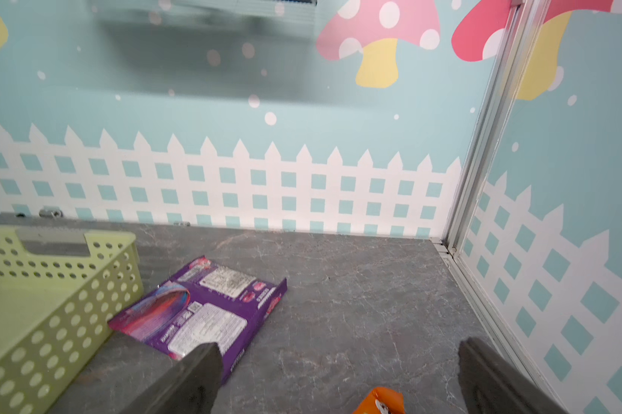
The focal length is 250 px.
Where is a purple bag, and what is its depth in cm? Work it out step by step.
Pixel: (213, 303)
Endpoints: (172, 357), (217, 264)
Size in the image = √((217 - 172)² + (357 - 264)²) = 103 px
Actual size ≈ 12.8 cm
Distance from the camera = focal length × actual size / size in the image = 250 × 12.8 / 103 = 31.1 cm
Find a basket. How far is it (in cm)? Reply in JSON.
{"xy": [52, 285], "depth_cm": 33.9}
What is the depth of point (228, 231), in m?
0.497
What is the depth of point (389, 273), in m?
0.434
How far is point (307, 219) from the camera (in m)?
0.558
